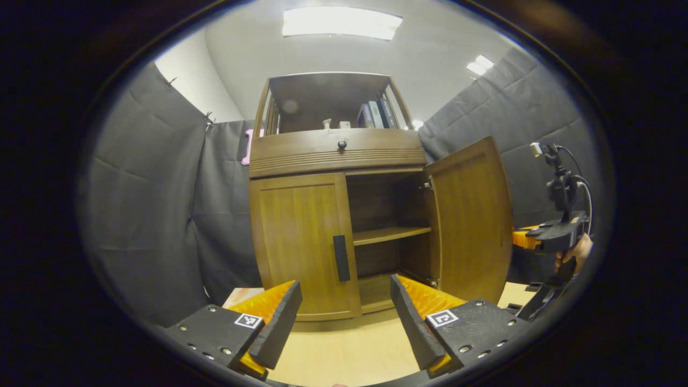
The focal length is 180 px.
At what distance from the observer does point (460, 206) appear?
1.412ft

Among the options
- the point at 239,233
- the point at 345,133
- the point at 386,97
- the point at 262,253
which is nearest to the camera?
the point at 262,253

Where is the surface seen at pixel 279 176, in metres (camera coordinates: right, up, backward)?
(-0.193, 0.070, -0.503)

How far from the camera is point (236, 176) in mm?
1055

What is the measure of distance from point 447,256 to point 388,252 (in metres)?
0.433

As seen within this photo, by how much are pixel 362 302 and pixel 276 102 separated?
1.221 metres

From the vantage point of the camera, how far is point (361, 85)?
2.502ft

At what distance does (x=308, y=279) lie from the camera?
1.525ft

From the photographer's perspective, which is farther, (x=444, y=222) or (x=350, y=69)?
(x=350, y=69)

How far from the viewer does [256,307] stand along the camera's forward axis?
8.9 cm

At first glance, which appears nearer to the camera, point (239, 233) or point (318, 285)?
point (318, 285)

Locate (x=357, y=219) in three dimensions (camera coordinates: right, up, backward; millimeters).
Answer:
(79, -138, -869)

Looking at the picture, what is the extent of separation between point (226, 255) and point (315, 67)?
98.87 inches

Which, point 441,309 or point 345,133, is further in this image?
point 345,133

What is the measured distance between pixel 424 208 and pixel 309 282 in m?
0.503

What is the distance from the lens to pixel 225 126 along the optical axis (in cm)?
110.9

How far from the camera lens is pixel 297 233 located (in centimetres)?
47.8

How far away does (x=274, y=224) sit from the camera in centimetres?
47.0

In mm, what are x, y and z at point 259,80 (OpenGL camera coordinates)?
(-1160, 1836, -1672)

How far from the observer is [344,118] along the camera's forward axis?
99.8cm

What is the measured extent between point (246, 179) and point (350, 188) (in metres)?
0.753

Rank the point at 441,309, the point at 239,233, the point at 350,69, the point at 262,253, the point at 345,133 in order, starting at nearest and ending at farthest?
1. the point at 441,309
2. the point at 262,253
3. the point at 345,133
4. the point at 239,233
5. the point at 350,69

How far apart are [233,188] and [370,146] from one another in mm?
976
